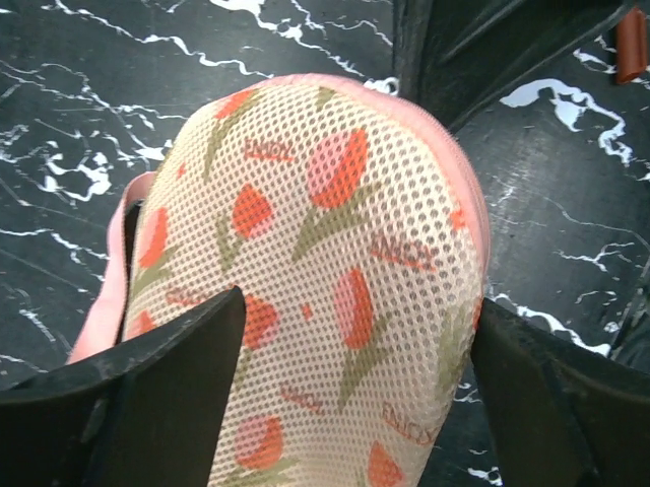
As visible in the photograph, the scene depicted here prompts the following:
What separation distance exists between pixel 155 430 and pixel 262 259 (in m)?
0.077

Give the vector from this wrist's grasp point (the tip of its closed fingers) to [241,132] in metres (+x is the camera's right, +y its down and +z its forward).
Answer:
(-0.039, -0.060, 0.012)

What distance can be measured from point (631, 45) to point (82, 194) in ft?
1.066

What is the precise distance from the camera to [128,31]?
0.877ft

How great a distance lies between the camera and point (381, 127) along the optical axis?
0.136m

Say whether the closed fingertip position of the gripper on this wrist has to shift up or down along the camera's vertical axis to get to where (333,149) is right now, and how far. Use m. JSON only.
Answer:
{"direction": "up", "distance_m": 0.050}

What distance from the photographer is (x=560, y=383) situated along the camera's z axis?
0.077 meters

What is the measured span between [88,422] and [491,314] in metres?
0.097

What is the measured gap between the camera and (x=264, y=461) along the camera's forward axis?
0.172m

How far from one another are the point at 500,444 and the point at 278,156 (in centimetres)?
11.1

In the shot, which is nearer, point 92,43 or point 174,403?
point 174,403

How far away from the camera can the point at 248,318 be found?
16.5cm

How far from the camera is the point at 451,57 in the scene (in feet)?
0.440

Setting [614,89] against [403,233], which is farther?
[614,89]

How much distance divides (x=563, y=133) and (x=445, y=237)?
167 millimetres

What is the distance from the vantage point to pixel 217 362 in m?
0.127

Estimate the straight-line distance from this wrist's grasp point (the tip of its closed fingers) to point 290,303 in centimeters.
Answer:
2.3

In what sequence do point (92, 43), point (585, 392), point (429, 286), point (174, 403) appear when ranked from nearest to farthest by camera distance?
point (585, 392) < point (174, 403) < point (429, 286) < point (92, 43)

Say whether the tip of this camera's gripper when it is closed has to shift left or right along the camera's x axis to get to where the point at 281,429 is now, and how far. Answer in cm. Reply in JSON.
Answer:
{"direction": "left", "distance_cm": 2.6}

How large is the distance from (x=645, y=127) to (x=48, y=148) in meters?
0.350

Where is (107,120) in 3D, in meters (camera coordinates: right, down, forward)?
(-0.128, -0.073, 0.269)

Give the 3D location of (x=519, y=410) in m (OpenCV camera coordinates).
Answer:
(0.045, 0.038, 0.097)

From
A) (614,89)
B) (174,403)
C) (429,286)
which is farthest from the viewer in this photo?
(614,89)

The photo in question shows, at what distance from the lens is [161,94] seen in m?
0.265

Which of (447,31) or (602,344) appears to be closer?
(447,31)

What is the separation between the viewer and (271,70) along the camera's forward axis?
0.849ft

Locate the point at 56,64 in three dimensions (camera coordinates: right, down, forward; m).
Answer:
(-0.159, -0.106, 0.272)
